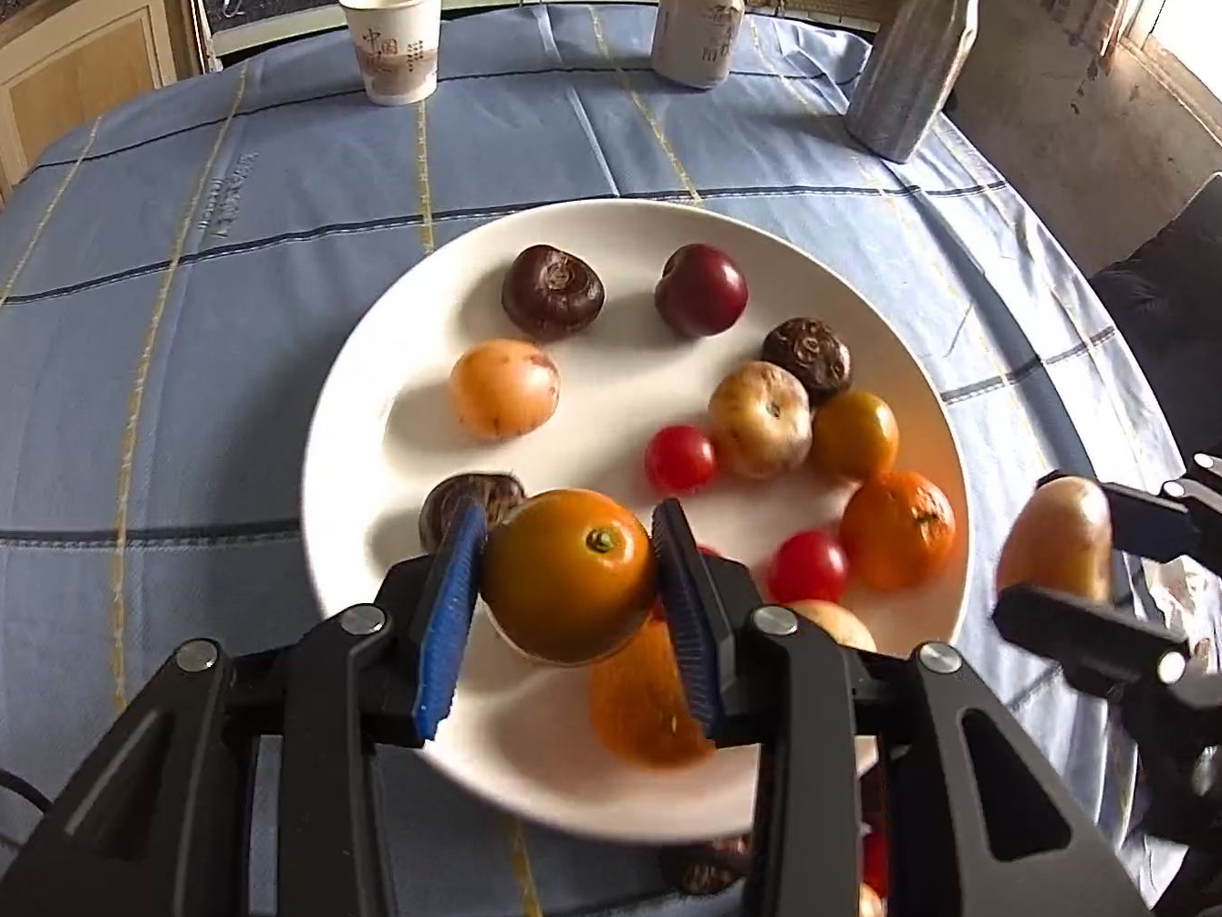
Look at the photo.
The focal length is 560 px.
The red cherry tomato @ column 678, row 453 is roughly 0.025 metres across.
